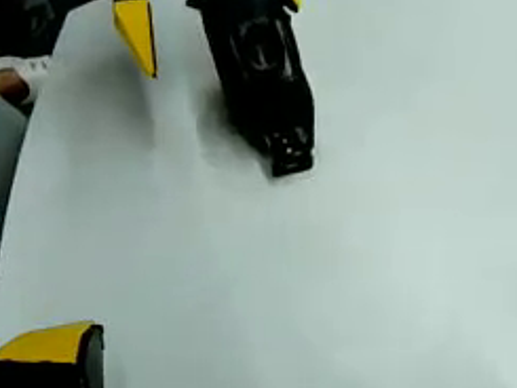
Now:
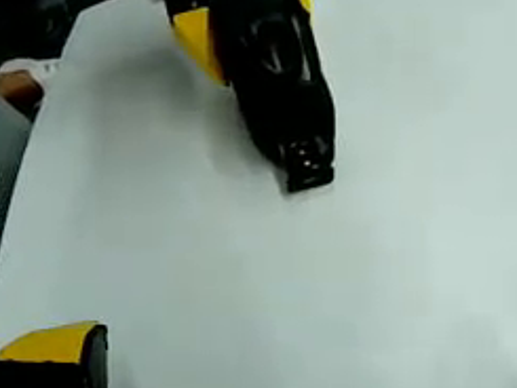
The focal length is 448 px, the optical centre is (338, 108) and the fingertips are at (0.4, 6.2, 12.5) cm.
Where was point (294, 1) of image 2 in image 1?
[279, 3]
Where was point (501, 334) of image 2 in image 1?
[474, 329]
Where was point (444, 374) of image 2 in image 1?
[420, 373]
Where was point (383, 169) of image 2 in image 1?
[358, 162]
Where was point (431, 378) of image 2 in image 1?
[408, 377]
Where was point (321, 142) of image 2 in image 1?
[302, 133]
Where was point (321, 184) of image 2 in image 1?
[303, 169]
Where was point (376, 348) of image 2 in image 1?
[355, 346]
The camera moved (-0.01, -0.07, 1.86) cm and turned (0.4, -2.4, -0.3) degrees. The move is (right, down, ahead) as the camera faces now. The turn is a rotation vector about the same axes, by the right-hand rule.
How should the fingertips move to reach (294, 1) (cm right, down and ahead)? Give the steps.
In image 1: (279, 3)
Lens distortion: small
Corrected for the turn = (279, 3) rotated by (-0.4, 2.4, 0.3) degrees = (299, 7)
Shift in y = 7 − 1 = 6 px, too small to triangulate
Estimated depth ≈ 23.1 cm
Right of the camera ≈ -2.3 cm
Down from the camera ≈ -5.7 cm
From the fingertips = (right, down, depth) − fingertips = (-2.3, -5.7, 23.1) − (0.4, 6.2, 12.5) = (-2.7, -11.9, 10.6) cm
Between the fingers? no
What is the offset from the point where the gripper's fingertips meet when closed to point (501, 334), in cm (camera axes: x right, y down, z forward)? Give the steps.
In image 1: (474, 329)
Lens distortion: too large to triangulate
Estimated depth ≈ 14.4 cm
Right of the camera ≈ 6.1 cm
Down from the camera ≈ 8.4 cm
From the fingertips = (right, down, depth) − fingertips = (6.1, 8.4, 14.4) − (0.4, 6.2, 12.5) = (5.7, 2.2, 1.9) cm
Between the fingers? no
